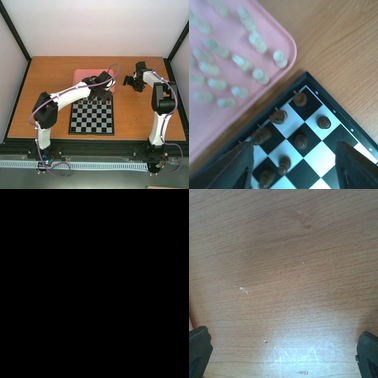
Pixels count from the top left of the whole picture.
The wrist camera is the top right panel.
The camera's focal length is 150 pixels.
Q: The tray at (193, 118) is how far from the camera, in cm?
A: The tray at (193, 118) sits about 22.7 centimeters away.
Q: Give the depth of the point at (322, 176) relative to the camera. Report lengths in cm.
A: Approximately 18.3 centimeters.
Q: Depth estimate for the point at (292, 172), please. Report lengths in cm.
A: The depth is 18.8 centimeters.
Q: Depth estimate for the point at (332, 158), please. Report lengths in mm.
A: Roughly 183 millimeters from the viewpoint.
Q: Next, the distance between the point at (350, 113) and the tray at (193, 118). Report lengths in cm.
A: Straight line: 22.0 centimeters.
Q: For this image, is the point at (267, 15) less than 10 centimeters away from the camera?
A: no
